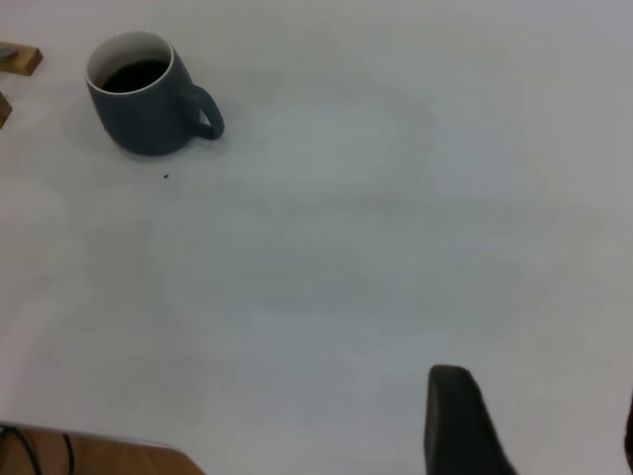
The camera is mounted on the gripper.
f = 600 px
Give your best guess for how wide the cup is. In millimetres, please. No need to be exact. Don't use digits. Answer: Eighty-three millimetres
